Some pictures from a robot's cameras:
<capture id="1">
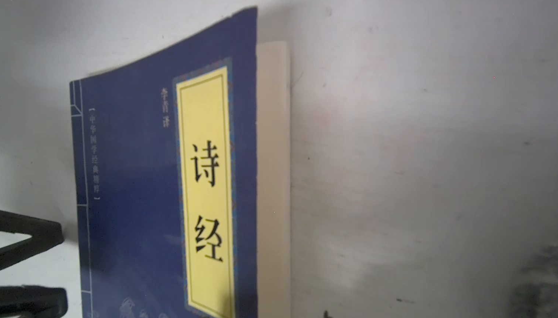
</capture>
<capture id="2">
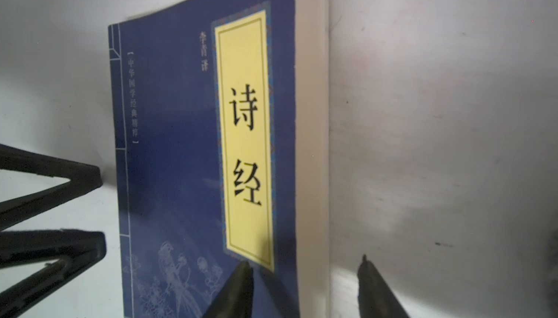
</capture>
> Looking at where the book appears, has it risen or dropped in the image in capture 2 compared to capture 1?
Risen
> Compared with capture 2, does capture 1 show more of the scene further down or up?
Up
